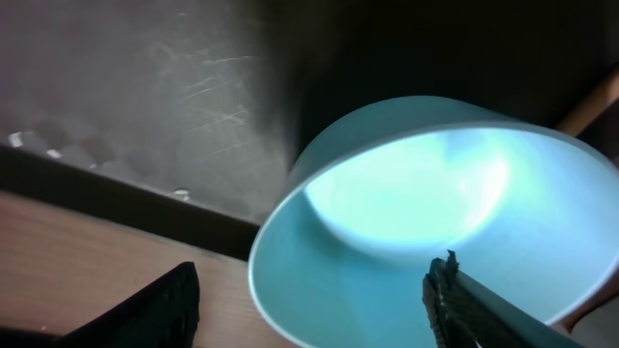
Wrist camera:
Q: I'd like to know the distance between the point at column 373, row 230 and the point at column 480, row 297. I need it in cm.
A: ~8.8 cm
Q: distance from camera to the point at column 373, row 230, in cm?
A: ~15.4 cm
Q: What distance is the point at column 480, row 297 from the camera at, in cm?
A: ~6.6 cm
Q: how far away is the point at column 94, row 84 from the camera in this shot
I need it in cm.
A: ~11.5 cm
Q: Estimate how far the point at column 497, row 68 lies from the point at column 244, row 191 in the physical scene. I need it in cm.
A: ~11.3 cm
Q: Based on this photo, what's the distance between the point at column 535, row 241 and the point at column 94, row 84, in cm?
A: ~18.2 cm
Q: Given the point at column 497, row 68 and the point at column 244, row 191, return the one closer to the camera.
A: the point at column 497, row 68
Q: Could you check if the point at column 357, row 161 is closer to the camera than 7 cm?
A: no
